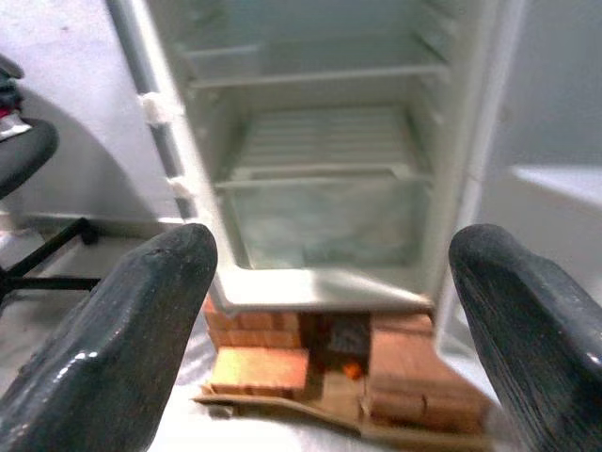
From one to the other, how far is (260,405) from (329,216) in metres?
0.44

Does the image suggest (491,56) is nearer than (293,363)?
Yes

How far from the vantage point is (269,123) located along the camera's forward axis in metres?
0.81

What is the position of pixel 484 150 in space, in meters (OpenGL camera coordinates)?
(0.182, 0.070, -0.370)

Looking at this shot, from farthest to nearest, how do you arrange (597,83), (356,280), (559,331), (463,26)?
(356,280) > (463,26) > (597,83) > (559,331)

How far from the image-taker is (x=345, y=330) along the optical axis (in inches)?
35.80

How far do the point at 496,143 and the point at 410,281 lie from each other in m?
0.41

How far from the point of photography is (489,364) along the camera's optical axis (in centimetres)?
8.3

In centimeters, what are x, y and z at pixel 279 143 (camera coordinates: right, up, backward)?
(-3.8, 15.0, -72.8)

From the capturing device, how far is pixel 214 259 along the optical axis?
10.4 centimetres

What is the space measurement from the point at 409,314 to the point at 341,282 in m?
0.14

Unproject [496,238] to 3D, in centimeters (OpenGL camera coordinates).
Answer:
(4.4, -0.4, -8.5)

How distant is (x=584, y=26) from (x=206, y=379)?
880mm

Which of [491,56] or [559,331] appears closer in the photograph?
[559,331]

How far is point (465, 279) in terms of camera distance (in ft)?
0.30

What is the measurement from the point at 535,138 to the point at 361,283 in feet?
1.46

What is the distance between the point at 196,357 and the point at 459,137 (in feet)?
2.49

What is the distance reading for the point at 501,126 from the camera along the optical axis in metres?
0.35

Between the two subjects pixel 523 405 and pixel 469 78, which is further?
pixel 469 78

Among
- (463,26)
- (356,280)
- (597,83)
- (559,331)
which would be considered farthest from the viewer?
(356,280)

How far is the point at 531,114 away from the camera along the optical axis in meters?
0.34

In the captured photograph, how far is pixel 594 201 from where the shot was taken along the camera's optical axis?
0.33m

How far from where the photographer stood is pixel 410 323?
2.322 ft
